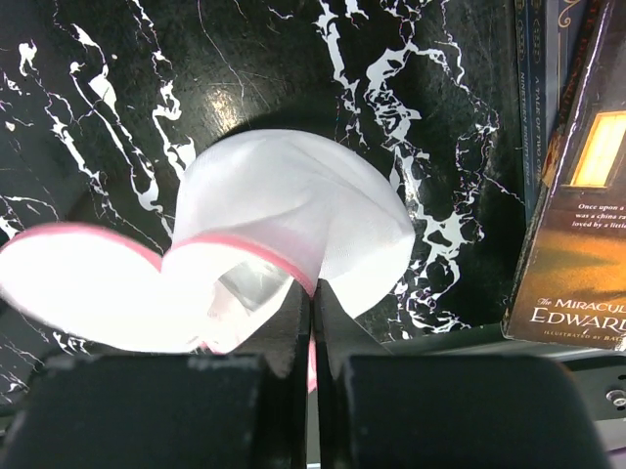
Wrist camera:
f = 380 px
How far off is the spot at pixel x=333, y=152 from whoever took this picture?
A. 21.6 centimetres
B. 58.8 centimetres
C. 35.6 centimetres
A

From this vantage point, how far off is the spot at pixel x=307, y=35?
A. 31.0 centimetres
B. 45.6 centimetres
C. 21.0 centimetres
C

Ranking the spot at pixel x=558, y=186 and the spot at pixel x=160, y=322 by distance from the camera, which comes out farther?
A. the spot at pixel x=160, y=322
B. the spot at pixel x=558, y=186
A

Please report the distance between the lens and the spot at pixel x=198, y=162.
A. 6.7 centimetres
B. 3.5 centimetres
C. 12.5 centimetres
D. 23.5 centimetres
D

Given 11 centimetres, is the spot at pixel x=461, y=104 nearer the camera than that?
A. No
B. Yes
A

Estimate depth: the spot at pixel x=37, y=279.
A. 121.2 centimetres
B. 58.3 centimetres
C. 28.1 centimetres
C

